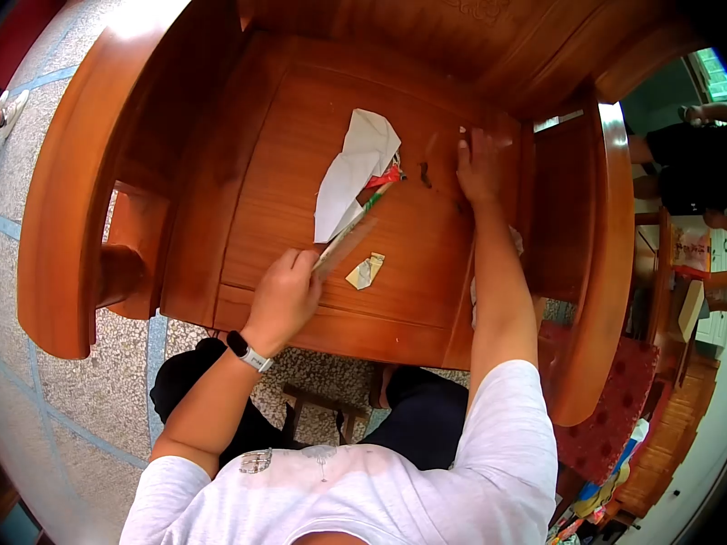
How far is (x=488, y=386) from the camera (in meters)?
0.24

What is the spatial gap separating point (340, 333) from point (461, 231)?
263mm

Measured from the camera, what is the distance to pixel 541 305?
476 millimetres

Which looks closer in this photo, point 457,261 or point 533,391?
point 533,391

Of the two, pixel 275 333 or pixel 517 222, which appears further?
pixel 517 222

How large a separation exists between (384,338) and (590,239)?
1.184 feet

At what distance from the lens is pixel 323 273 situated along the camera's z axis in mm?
403

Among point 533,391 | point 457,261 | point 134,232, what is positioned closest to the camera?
point 533,391

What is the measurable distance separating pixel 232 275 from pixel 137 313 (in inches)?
6.66

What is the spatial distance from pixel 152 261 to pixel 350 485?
378mm

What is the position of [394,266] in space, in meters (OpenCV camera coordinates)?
(0.048, -0.009, 0.429)

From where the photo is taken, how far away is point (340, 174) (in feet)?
1.27

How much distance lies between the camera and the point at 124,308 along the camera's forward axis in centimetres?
30.5

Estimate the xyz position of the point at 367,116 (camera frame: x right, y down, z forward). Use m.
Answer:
(0.008, -0.243, 0.387)

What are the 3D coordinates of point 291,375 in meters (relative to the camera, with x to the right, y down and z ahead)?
(-0.217, 0.315, 0.792)

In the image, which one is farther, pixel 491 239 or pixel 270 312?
pixel 491 239

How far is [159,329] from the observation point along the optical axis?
0.68m

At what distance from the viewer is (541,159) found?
0.43 m

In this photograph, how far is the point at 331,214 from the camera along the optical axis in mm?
383

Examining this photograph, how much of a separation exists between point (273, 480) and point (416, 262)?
0.36 metres

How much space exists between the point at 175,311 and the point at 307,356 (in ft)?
1.63

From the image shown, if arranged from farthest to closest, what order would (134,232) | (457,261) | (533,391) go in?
(457,261) > (134,232) > (533,391)

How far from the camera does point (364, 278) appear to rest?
41.4cm
